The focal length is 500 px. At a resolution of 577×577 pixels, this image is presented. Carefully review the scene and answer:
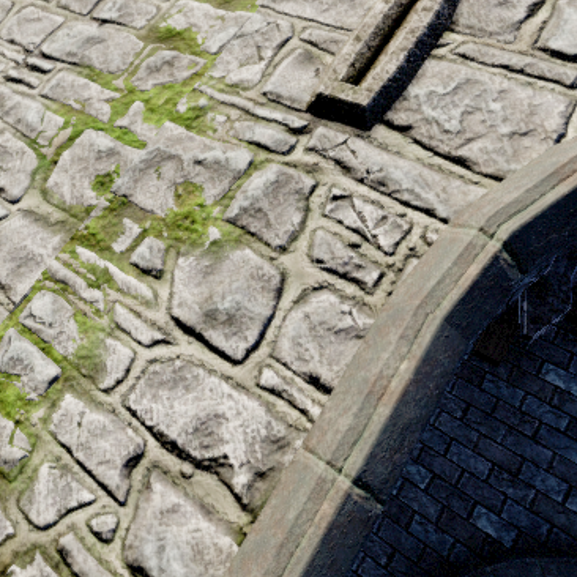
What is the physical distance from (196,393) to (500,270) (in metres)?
1.85

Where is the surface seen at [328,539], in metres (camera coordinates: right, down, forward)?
(0.16, 1.14, 2.55)

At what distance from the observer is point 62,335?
3.37m

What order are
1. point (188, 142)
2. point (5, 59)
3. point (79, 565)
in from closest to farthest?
point (79, 565)
point (188, 142)
point (5, 59)

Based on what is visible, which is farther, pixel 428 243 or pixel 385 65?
pixel 385 65

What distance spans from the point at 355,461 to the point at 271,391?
62 centimetres

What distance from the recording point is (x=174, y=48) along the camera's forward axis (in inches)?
171

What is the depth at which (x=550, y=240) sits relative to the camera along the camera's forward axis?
9.90 feet

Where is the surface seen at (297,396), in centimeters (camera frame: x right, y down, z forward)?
(2, 60, 301)

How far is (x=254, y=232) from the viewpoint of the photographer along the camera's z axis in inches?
136

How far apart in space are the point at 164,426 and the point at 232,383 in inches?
18.7

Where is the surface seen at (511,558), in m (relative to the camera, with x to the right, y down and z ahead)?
(1.75, 2.15, 4.76)

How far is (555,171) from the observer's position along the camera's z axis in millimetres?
3030

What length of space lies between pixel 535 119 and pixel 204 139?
2.27 metres

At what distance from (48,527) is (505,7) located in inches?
185

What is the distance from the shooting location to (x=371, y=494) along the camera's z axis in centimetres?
266

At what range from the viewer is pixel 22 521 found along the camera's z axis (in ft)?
9.71

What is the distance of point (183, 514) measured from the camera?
2.86m

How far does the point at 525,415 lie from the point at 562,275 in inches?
79.4

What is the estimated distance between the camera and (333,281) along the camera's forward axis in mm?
3237

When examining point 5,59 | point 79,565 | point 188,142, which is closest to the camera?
point 79,565

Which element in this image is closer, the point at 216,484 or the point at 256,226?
the point at 216,484

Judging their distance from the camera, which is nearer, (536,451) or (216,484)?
(216,484)
